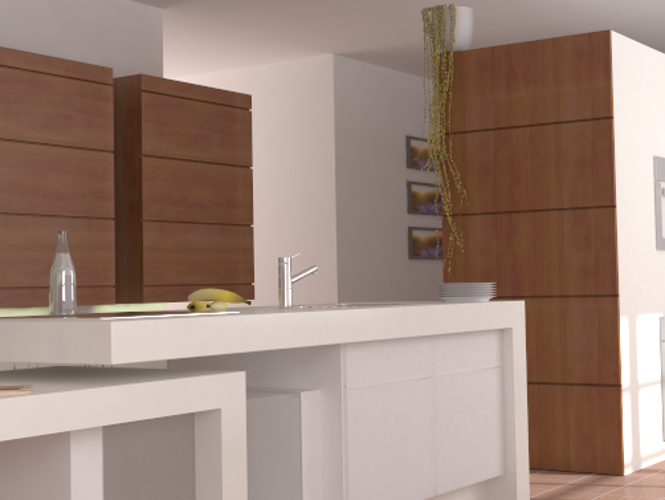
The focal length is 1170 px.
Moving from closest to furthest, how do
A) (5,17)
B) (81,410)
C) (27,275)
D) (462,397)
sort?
(81,410), (462,397), (27,275), (5,17)

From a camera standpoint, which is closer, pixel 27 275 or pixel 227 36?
pixel 27 275

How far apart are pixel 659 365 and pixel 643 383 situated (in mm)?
230

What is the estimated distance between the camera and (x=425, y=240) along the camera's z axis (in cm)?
918

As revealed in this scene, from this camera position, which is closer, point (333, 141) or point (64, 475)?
point (64, 475)

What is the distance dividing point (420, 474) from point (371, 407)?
378mm

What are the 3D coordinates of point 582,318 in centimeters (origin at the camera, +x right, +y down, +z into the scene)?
(114, 31, 530)

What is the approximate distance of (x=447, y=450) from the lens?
4.07 m

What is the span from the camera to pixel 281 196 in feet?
27.9

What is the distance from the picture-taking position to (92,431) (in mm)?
2890

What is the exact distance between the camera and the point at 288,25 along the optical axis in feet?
24.1

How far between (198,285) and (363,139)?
2438 mm

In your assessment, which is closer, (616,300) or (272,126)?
(616,300)

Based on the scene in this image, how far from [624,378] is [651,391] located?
335mm

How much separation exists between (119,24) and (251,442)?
3812 millimetres

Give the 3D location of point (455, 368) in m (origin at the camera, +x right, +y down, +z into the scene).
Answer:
(0.43, 0.42, 4.13)

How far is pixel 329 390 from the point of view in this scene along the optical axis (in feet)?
11.9

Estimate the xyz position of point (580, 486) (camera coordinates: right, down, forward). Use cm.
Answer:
(106, 100, 496)

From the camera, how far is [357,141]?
8462 millimetres

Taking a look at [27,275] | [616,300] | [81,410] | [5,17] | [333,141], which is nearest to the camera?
[81,410]

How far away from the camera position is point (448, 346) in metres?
4.10

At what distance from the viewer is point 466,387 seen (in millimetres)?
4198

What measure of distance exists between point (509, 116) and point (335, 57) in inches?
117
